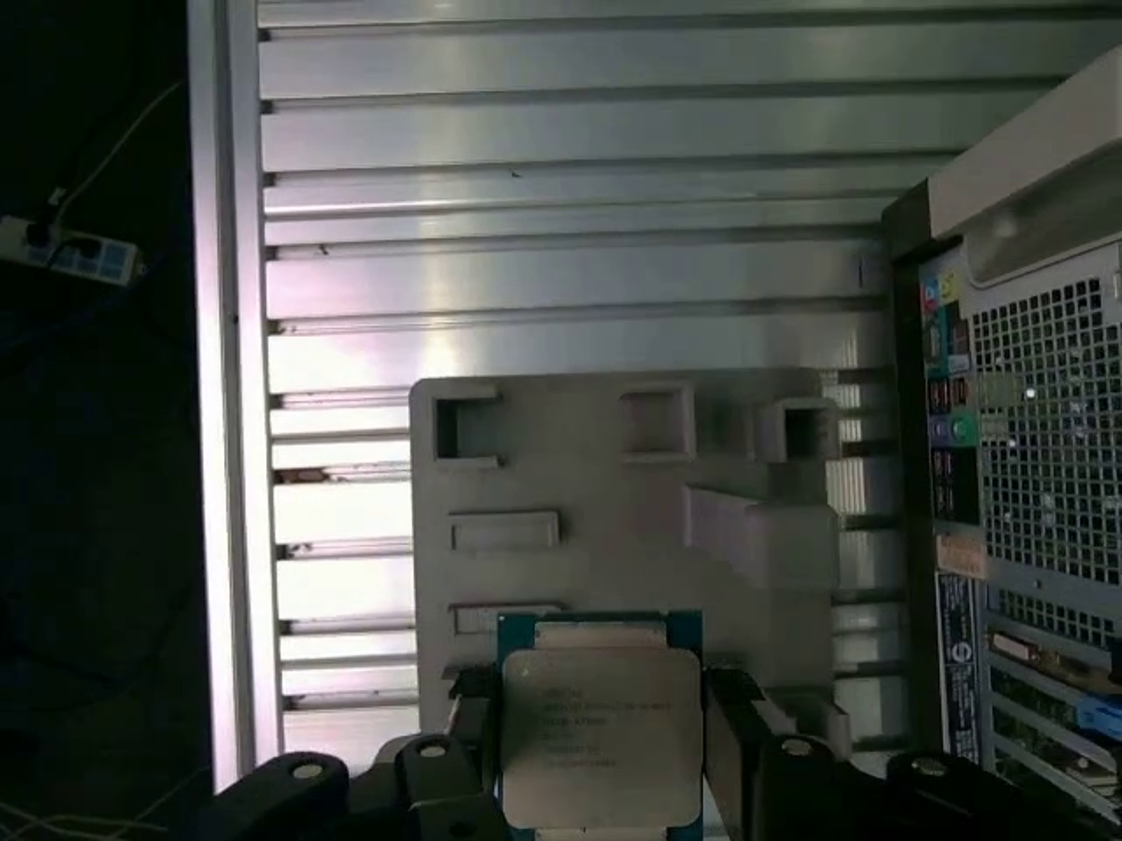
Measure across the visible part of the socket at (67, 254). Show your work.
True span ≈ 7.6 cm
Edges: (63, 274), (73, 230)
Apparent span = √((73 - 63)² + (274 - 230)²) = 45 px
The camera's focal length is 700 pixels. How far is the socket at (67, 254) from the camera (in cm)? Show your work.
Distance = focal length × true span / apparent span = 700 × 7.6 / 45 = 118.2 cm
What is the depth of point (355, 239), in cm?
36.9
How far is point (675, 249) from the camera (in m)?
0.372
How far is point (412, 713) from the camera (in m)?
0.362
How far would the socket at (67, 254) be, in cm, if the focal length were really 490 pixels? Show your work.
Distance = focal length × true span / apparent span = 490 × 7.6 / 45 = 82.8 cm
